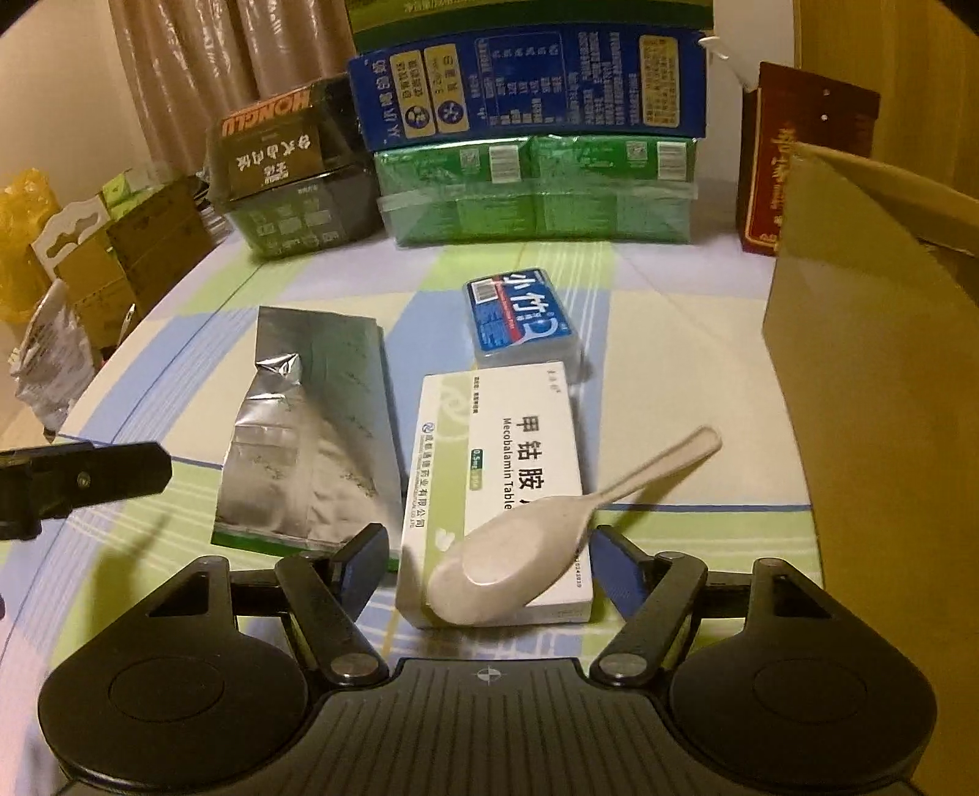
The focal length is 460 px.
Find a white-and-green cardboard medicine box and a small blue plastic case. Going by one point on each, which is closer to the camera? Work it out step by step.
White-and-green cardboard medicine box: pixel (496, 490), depth: about 18.0 cm
Small blue plastic case: pixel (524, 319), depth: about 24.3 cm
Comparison: 18.0 < 24.3
Answer: white-and-green cardboard medicine box
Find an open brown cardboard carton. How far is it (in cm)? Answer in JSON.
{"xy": [857, 368], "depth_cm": 13.0}
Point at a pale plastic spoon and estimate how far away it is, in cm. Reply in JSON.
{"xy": [521, 558], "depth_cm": 15.2}
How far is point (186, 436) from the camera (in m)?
0.271
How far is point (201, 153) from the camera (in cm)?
124.6
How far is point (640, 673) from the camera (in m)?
0.055
